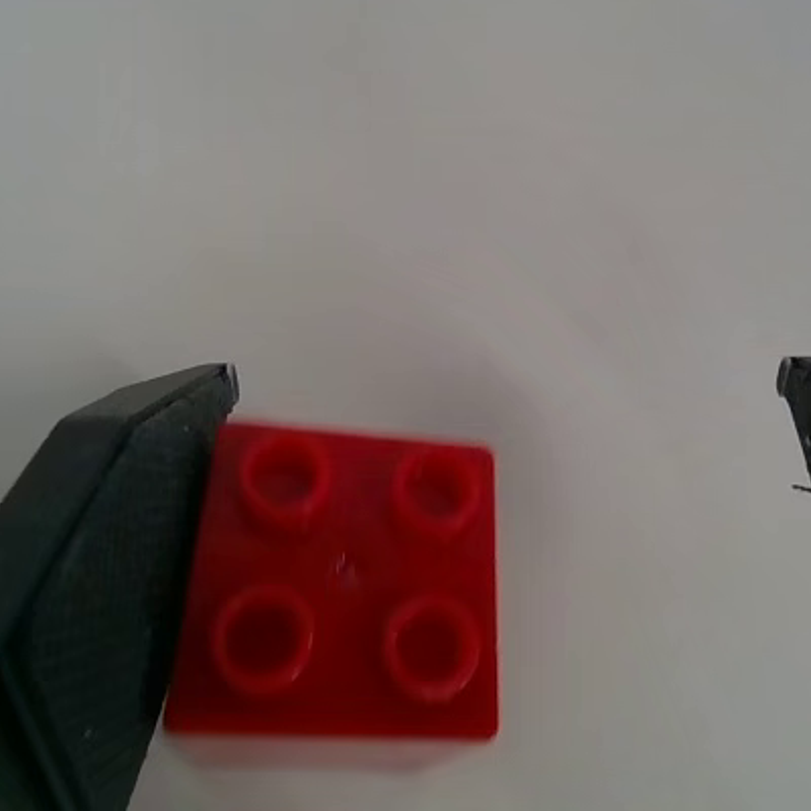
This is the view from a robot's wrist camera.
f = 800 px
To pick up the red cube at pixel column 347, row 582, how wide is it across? ~1.3 in
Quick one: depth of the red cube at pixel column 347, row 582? ~3.4 in
